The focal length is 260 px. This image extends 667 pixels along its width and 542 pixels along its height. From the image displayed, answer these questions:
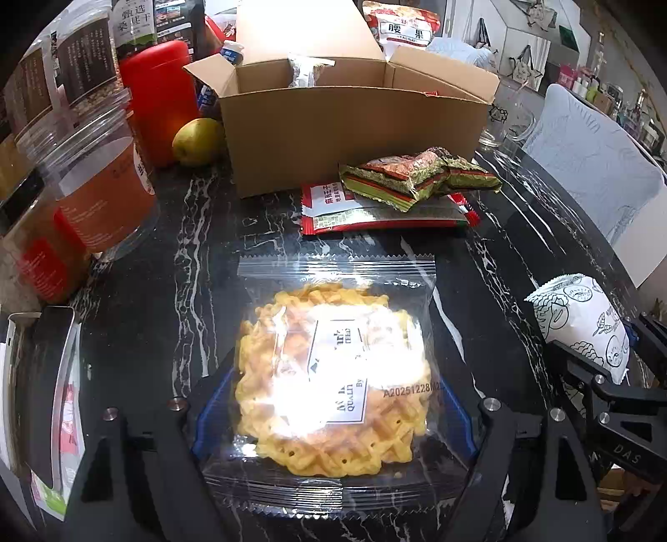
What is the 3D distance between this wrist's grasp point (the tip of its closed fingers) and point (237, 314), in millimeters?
55

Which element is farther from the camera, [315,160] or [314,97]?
[315,160]

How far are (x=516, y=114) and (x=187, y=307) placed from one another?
0.464 metres

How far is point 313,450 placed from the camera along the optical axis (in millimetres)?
74

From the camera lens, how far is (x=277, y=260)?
5.28 inches

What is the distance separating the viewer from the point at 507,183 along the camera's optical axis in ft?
0.784

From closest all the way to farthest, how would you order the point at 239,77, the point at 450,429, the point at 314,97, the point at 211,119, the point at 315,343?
the point at 450,429 < the point at 315,343 < the point at 314,97 < the point at 211,119 < the point at 239,77

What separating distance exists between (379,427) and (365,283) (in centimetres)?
6.7

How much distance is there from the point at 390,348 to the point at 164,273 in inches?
5.98

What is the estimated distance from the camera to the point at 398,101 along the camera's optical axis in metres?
0.147

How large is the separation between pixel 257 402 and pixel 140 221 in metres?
0.171

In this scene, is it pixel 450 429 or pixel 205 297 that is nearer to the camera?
pixel 450 429

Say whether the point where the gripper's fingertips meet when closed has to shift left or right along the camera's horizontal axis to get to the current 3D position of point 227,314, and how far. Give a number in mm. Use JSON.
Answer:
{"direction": "left", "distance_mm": 58}

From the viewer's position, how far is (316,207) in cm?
17.9

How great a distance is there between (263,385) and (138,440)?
0.051 metres

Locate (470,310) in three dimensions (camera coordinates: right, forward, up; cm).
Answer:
(8.4, 14.0, -1.8)

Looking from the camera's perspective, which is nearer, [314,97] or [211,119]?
[314,97]

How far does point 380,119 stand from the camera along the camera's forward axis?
159 mm

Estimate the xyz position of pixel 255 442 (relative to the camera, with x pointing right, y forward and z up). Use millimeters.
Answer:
(-27, 75, -57)

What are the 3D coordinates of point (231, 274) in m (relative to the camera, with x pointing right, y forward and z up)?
(-0.063, 0.150, 0.005)

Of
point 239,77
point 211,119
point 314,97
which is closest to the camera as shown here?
point 314,97

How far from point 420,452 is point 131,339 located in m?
0.166

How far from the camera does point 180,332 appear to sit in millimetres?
126

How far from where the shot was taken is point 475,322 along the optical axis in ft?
0.443

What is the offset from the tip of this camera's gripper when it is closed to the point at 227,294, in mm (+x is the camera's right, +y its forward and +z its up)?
(-61, 11, 27)

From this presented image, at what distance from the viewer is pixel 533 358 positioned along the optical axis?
0.392 feet

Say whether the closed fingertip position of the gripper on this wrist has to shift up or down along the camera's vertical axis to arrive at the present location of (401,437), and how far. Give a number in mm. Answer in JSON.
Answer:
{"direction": "down", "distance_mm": 22}
